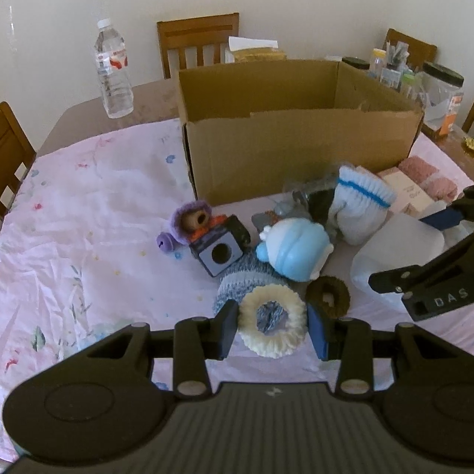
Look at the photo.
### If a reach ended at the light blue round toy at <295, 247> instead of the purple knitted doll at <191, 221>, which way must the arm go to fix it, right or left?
left

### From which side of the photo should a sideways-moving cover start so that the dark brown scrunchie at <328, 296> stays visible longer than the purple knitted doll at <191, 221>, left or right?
left

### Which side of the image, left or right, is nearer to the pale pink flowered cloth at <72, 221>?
left

